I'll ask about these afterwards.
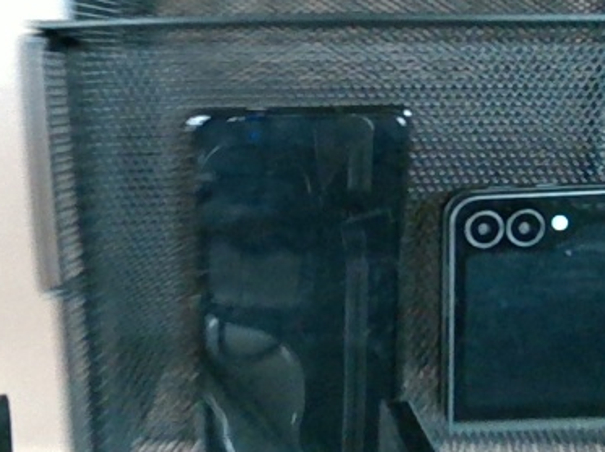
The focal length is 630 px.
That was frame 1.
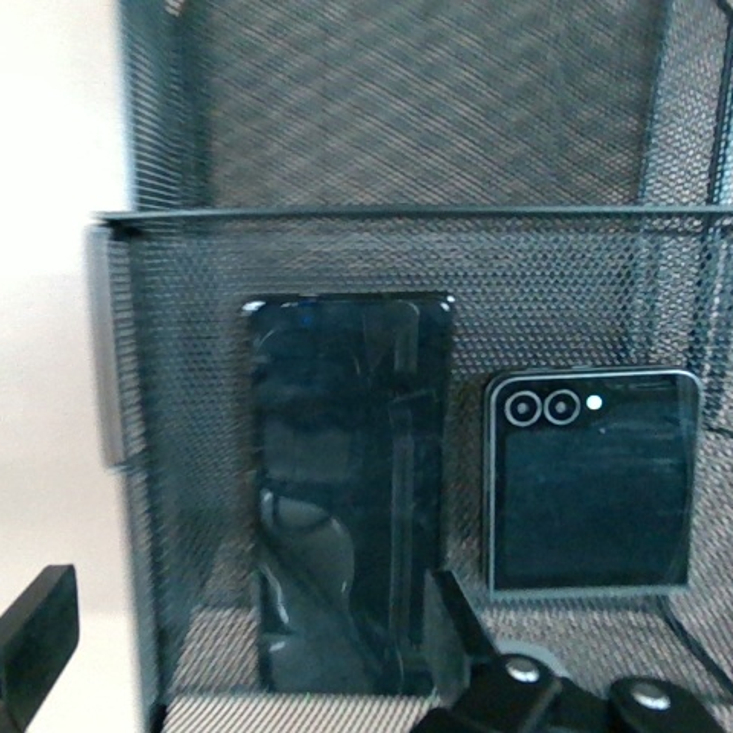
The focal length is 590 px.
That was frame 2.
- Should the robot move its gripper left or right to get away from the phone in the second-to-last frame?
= left
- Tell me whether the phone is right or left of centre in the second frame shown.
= right
